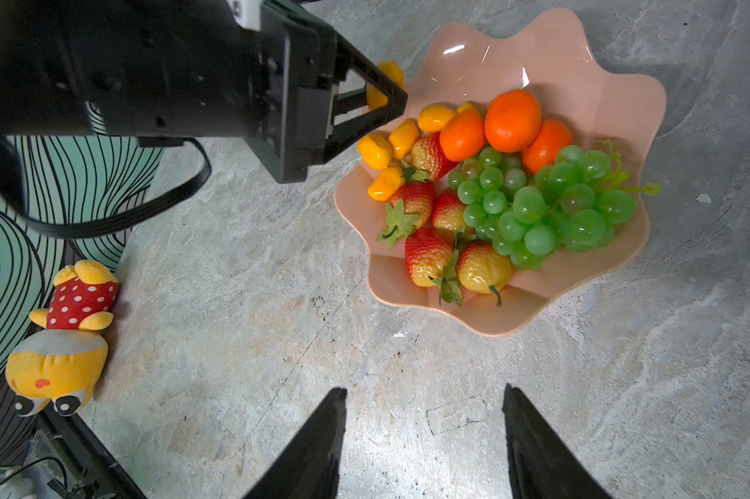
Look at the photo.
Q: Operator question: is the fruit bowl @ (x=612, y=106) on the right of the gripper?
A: yes
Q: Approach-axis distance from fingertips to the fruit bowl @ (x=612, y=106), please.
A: 16.9 cm
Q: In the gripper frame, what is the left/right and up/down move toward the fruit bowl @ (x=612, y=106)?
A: right by 14.1 cm / up by 7.5 cm
